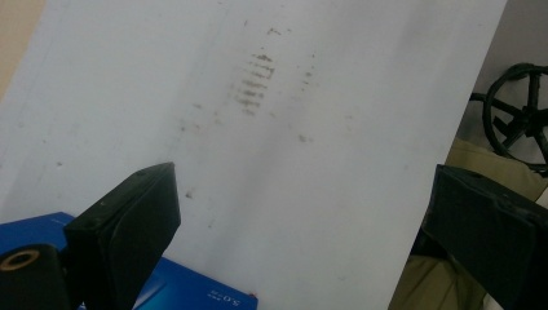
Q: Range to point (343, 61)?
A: The camera is 32.4 cm from point (343, 61).
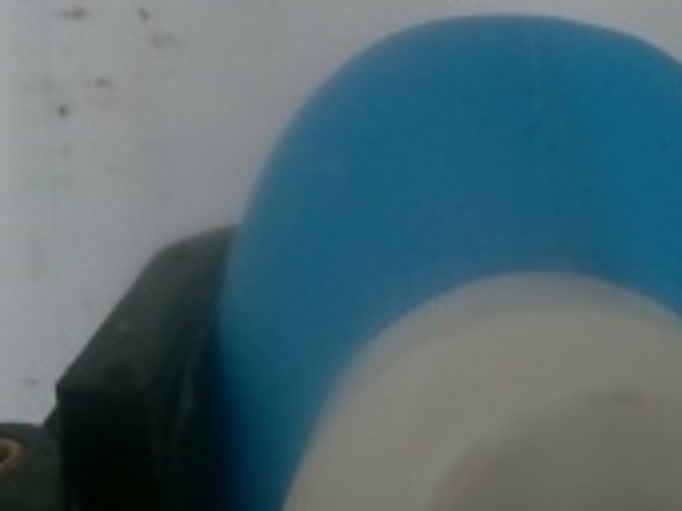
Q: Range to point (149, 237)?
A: The camera is 29.2 cm from point (149, 237).
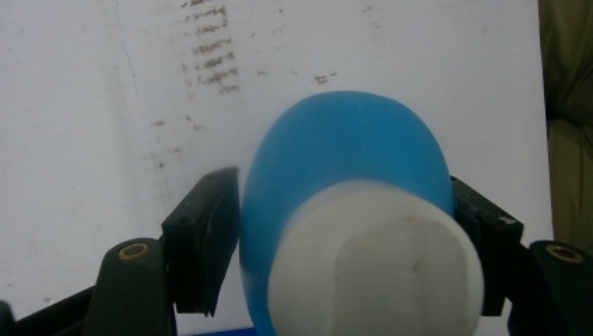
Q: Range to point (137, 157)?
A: The camera is 23.1 cm from point (137, 157).
